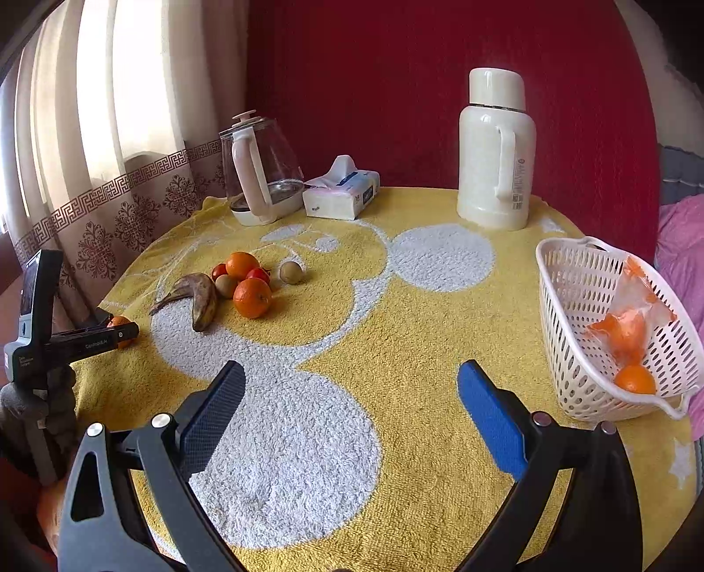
- Please tell me whether the spot at pixel <340, 275> or the spot at pixel <187, 368> is farther from the camera.
[1] the spot at pixel <340, 275> [2] the spot at pixel <187, 368>
- [1]
- Please tell me whether the spot at pixel <500, 383> or the spot at pixel <418, 462> is farther from the camera.
[1] the spot at pixel <500, 383> [2] the spot at pixel <418, 462>
- [1]
- Please tell me whether the spot at pixel <423, 398> or the spot at pixel <177, 108> is farther from the camera.
[1] the spot at pixel <177, 108> [2] the spot at pixel <423, 398>
- [1]
- What's the depth to the spot at pixel <395, 484>?
[1] 19.9 in [2] 9.8 in [3] 2.4 in [4] 4.9 in
- [4]
- what is distance between the spot at pixel <340, 275> and the spot at pixel <418, 462>
[1] 8.3 in [2] 12.0 in [3] 5.7 in
- [1]
- Kindly provide the distance between the spot at pixel <187, 368> and the spot at pixel <423, 398>.
[1] 8.1 in [2] 3.8 in
- [1]
